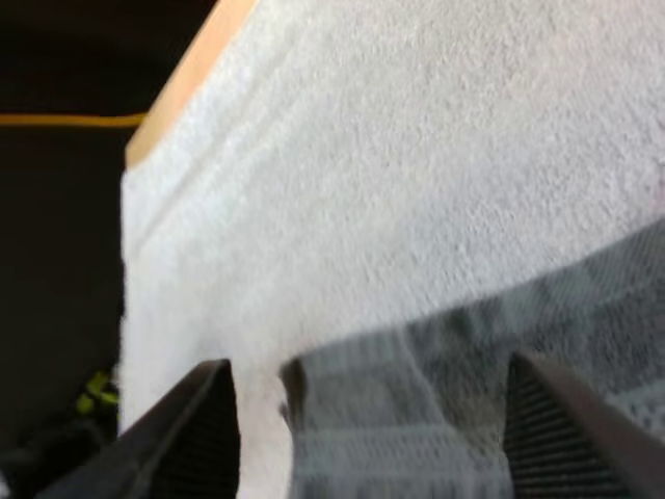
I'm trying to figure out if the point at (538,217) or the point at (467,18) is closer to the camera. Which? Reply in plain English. Between the point at (538,217) and the point at (467,18), the one closer to the camera is the point at (538,217).
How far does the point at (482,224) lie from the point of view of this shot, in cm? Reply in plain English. In this image, the depth of the point at (482,224) is roughly 27.7 centimetres.
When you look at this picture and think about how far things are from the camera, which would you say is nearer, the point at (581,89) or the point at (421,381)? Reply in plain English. Comparing the point at (581,89) with the point at (421,381), the nearer to the camera is the point at (581,89).
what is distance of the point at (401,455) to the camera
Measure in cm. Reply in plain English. The point at (401,455) appears at a camera distance of 30.8 centimetres.
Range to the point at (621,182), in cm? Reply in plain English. In camera coordinates, the point at (621,182) has a depth of 22.3 centimetres.
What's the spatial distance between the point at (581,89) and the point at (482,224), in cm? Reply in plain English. The point at (581,89) and the point at (482,224) sit about 6.7 centimetres from each other.
